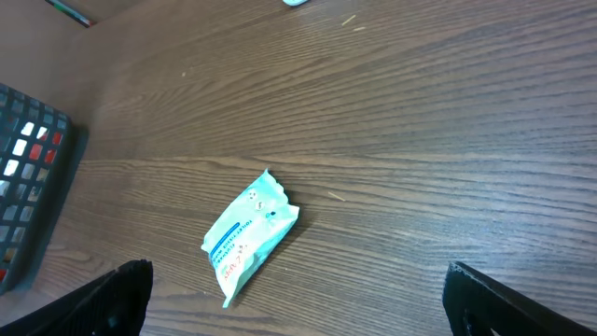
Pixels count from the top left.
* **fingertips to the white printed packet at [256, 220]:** 21.0 cm.
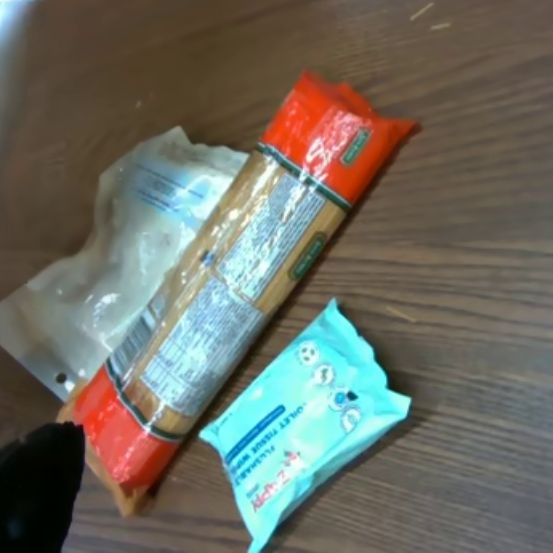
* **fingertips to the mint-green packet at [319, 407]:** 18.3 cm.
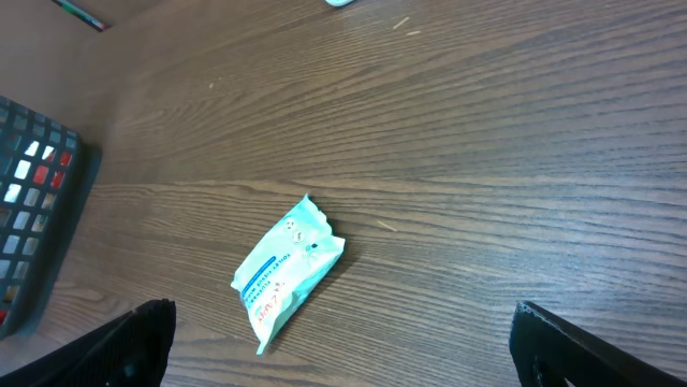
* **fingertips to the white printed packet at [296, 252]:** 20.9 cm.
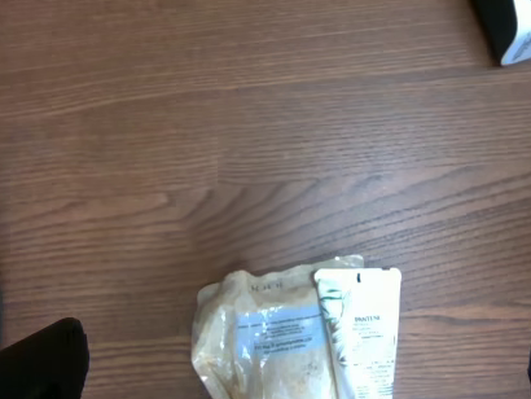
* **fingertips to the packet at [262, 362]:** 25.1 cm.
